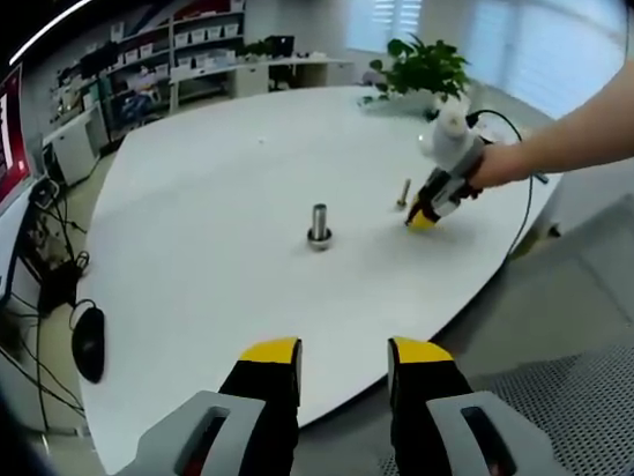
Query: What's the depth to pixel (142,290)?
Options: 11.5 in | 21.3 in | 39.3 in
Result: 11.5 in
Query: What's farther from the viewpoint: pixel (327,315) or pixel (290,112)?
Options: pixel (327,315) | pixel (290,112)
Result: pixel (290,112)
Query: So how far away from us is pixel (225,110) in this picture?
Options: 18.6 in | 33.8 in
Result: 33.8 in
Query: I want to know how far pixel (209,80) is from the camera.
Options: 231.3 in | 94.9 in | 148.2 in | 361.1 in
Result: 148.2 in
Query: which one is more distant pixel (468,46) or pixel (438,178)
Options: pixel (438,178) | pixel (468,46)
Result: pixel (468,46)
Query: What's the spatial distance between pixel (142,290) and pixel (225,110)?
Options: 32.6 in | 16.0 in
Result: 32.6 in
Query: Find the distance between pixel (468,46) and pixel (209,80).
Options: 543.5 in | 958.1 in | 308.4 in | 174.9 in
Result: 174.9 in
